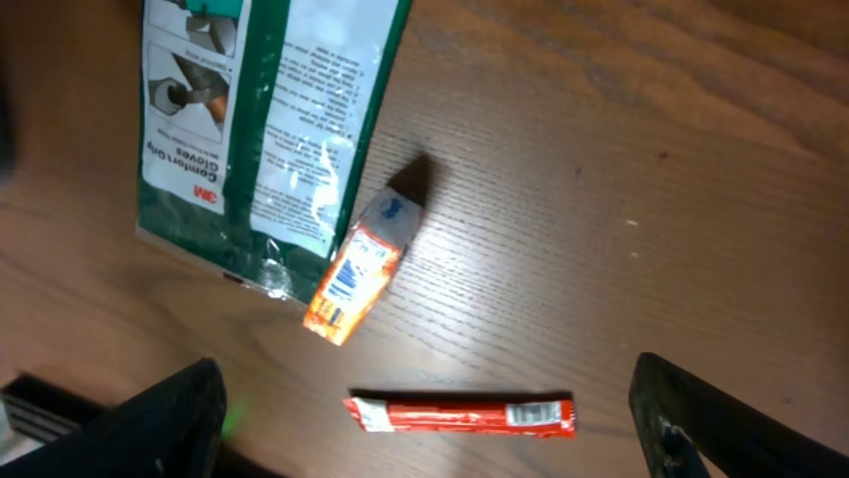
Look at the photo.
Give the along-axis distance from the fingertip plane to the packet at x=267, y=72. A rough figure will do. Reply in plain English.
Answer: Counting only the direction the gripper points, the packet at x=267, y=72 is ahead of the jaw tips by 161 mm.
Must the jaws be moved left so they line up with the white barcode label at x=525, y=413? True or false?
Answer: false
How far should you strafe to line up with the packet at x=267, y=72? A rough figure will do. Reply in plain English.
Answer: The side offset from the fingertips to the packet at x=267, y=72 works out to 79 mm to the left.
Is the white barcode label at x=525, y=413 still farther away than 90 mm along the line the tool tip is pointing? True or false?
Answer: true
